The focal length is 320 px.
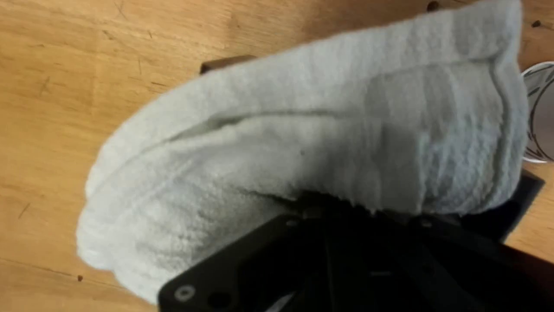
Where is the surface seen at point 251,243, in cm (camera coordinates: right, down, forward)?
(-0.9, 2.9, 10.7)

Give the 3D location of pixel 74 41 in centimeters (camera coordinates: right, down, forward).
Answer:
(-15.6, -8.9, 24.4)

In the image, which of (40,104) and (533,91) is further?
(40,104)

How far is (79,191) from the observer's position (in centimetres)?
27.1

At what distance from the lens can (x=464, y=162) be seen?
119mm

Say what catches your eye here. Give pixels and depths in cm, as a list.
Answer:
- towel [281,142]: 12.4 cm

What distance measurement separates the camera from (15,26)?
24.2 centimetres

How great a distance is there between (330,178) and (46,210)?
270mm

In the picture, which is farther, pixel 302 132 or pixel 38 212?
pixel 38 212

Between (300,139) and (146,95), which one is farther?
(146,95)

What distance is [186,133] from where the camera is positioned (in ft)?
0.41

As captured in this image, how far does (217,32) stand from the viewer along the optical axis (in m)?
0.24

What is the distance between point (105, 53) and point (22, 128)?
0.10 metres

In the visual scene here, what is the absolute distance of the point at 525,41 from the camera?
9.38 inches

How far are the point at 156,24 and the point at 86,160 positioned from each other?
0.13 m

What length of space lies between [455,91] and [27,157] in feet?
1.03

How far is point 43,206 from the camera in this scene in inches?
10.81

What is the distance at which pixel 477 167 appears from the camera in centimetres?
12.0
